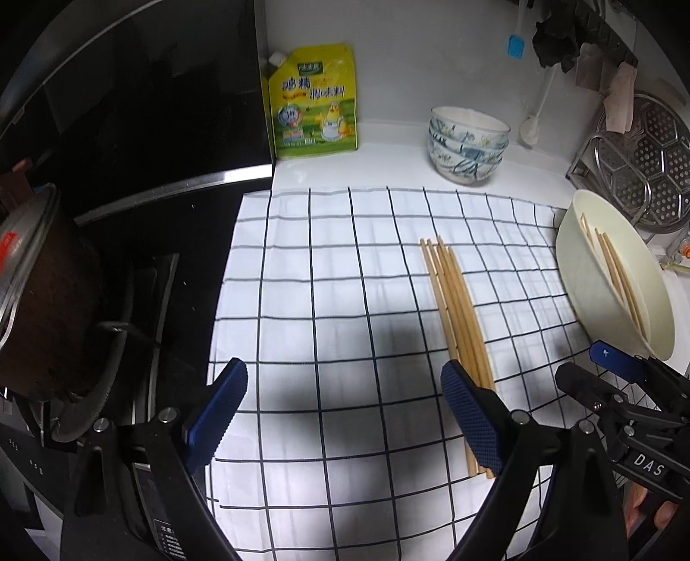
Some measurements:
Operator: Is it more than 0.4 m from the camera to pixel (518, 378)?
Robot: no
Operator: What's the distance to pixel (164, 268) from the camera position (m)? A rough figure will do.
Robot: roughly 0.25 m
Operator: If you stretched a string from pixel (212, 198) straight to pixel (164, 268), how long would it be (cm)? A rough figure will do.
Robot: roughly 12 cm
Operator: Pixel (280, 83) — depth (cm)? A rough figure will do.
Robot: roughly 28 cm
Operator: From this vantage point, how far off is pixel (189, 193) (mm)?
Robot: roughly 323 mm
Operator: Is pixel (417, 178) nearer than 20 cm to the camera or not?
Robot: no
